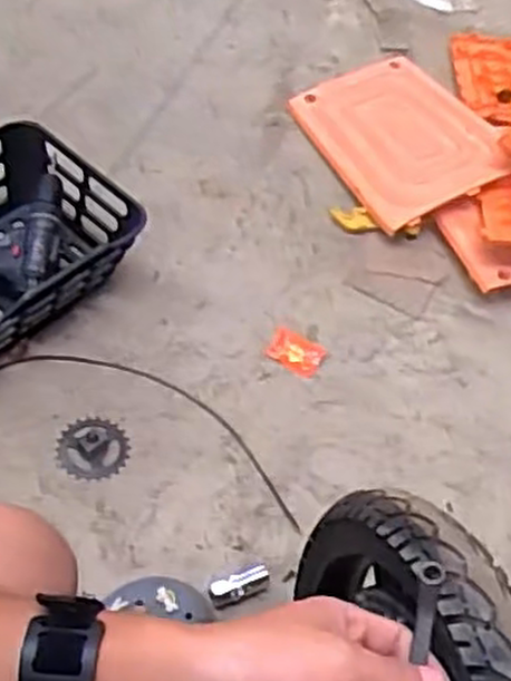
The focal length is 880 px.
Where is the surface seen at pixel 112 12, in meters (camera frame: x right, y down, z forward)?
(-0.265, -0.602, 1.644)

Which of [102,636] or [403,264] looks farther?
[403,264]

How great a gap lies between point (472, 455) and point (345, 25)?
0.94 m

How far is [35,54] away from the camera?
156.0 centimetres

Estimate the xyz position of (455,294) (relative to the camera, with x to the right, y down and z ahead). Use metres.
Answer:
(0.289, -0.065, 1.290)

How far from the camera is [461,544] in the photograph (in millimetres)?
620

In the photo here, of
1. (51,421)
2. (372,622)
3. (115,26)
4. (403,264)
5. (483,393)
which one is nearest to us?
(372,622)

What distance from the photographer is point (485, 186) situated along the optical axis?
1352 millimetres

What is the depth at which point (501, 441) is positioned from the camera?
1.16m

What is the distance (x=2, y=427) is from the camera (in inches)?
41.83

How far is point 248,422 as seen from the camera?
44.10 inches

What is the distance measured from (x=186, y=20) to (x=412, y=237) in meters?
0.64

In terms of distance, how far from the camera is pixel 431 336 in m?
1.24

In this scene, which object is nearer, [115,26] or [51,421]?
[51,421]

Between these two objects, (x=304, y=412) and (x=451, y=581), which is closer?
(x=451, y=581)

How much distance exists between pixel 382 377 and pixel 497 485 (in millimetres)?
203

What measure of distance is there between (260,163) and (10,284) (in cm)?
47.4

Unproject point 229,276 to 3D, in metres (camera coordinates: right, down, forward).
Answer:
(-0.038, -0.090, 1.252)

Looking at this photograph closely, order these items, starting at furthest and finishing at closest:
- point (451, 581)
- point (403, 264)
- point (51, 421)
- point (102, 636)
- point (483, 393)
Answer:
point (403, 264) → point (483, 393) → point (51, 421) → point (451, 581) → point (102, 636)

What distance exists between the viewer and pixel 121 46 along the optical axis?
1579mm

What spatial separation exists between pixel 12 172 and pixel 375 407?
60.3cm

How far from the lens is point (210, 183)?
1.36 meters

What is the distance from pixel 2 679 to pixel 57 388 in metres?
0.73
